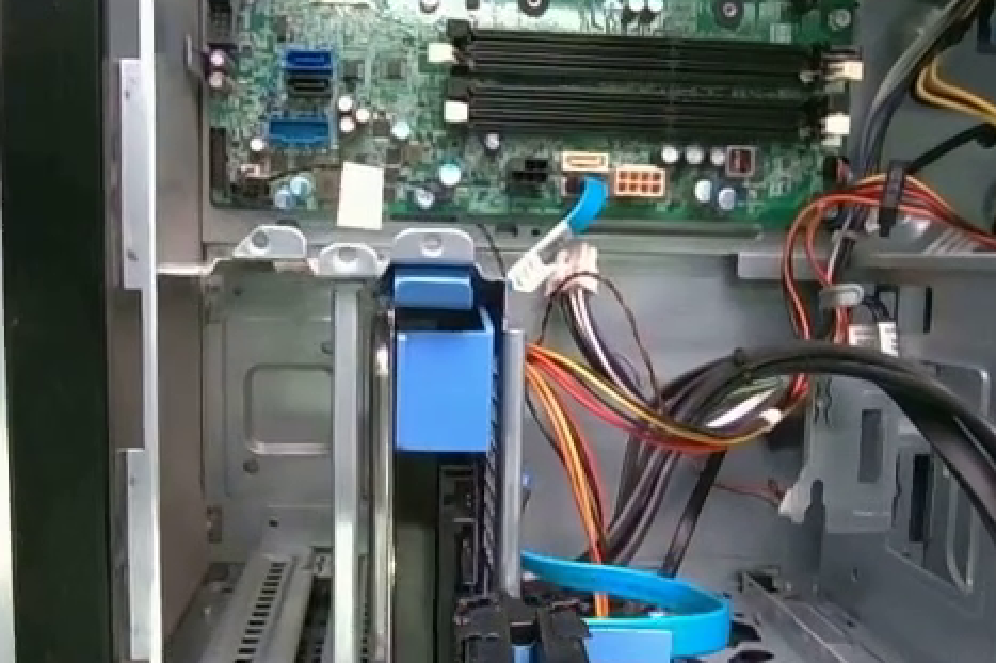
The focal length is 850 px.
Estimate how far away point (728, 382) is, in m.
0.289
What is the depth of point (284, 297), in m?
0.330
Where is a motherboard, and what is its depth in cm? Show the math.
Position in the image: (478, 7)
Edges: (207, 21), (854, 21)
Size in pixels = 854 - 207 = 647 px
True size ~ 24.2 cm
Depth = focal length * true size / size in pixels = 850 * 24.2 / 647 = 31.8 cm
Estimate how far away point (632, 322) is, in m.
0.334
